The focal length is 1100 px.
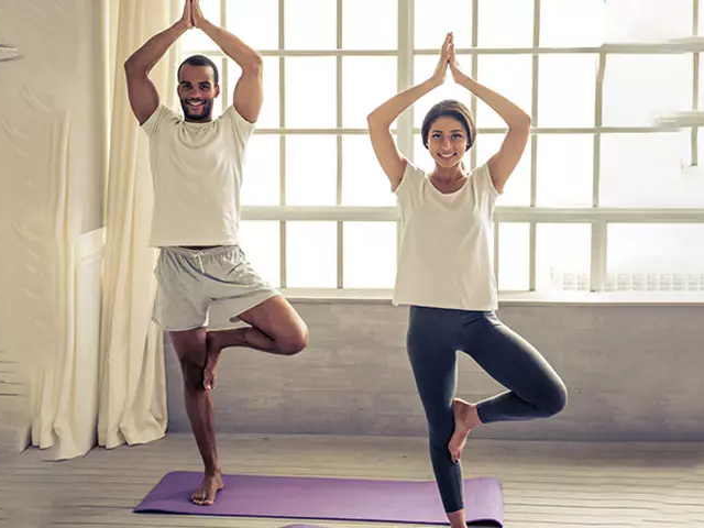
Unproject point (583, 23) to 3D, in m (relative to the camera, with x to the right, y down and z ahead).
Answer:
(1.03, -1.07, 4.90)

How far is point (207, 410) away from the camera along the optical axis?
4201mm

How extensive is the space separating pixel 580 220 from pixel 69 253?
221 centimetres

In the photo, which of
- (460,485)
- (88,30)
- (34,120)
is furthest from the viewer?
(88,30)

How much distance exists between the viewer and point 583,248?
5.07 m

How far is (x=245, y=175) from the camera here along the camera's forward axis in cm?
517

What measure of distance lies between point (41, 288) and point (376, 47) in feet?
7.46

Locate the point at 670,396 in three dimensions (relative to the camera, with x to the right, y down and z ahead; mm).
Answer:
(1397, 581, 4822)

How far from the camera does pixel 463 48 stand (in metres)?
4.88

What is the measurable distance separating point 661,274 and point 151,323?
7.54 feet

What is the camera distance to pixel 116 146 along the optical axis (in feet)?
15.6

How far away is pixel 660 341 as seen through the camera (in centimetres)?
481

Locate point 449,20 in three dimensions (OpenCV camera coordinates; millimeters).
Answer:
(441, -1103, 4988)

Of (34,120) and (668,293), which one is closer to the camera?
(34,120)

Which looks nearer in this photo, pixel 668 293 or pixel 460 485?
pixel 460 485

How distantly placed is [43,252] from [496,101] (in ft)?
5.04

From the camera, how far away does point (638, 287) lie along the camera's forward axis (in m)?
5.00

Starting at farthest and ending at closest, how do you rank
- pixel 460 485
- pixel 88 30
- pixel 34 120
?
pixel 88 30, pixel 460 485, pixel 34 120

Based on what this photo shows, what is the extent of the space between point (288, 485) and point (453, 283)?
1233 millimetres

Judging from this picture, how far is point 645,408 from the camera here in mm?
4835

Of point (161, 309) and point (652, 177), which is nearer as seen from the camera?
point (161, 309)

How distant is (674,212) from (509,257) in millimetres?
772

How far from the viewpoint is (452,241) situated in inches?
143
